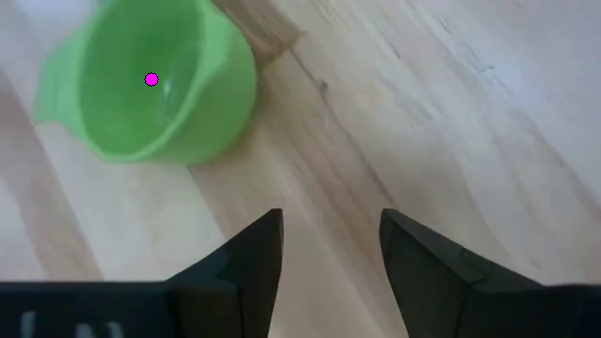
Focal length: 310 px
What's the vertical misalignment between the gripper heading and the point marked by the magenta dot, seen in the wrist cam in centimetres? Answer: 4.5 centimetres up.
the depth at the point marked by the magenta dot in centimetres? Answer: 15.0 centimetres.
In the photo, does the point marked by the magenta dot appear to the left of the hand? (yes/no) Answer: Yes.
